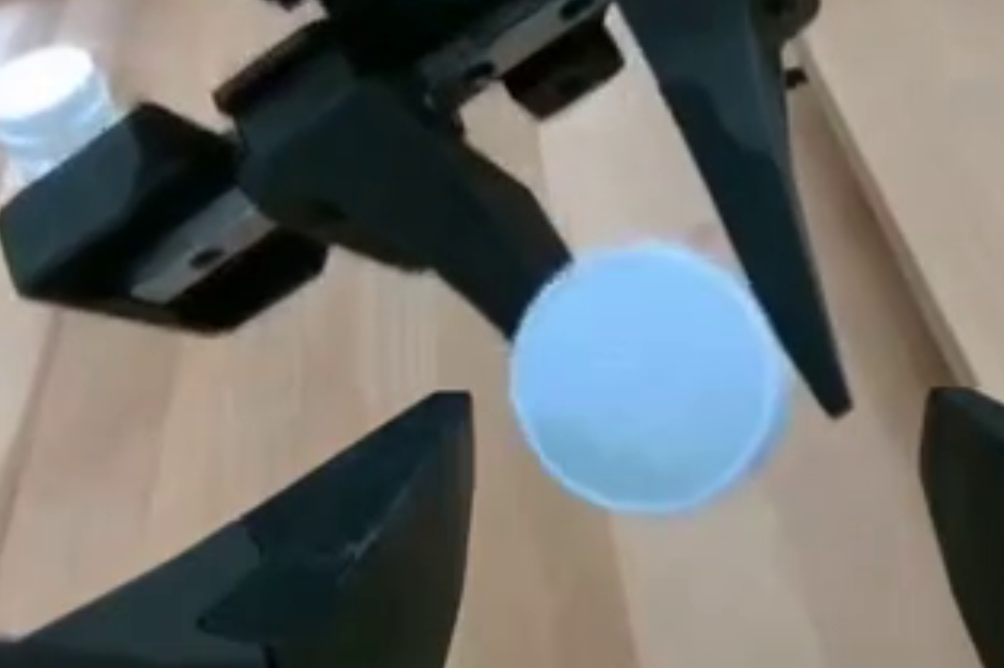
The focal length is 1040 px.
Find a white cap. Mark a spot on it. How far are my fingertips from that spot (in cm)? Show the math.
Where the fingertips would meet: pixel (696, 425), depth ≈ 10.9 cm
White cap: pixel (644, 369), depth ≈ 10.2 cm
Forward = object depth − fingertip depth = 10.2 − 10.9 = -0.7 cm
Right of the fingertips ≈ -0.6 cm
Down from the fingertips ≈ -0.7 cm
Straight-line distance = √(forward² + right² + down²) = √((-0.7)² + (-0.6)² + (-0.7)²) = 1.2 cm
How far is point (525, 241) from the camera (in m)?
0.167
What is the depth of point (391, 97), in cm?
15.6
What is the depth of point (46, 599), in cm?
30.5
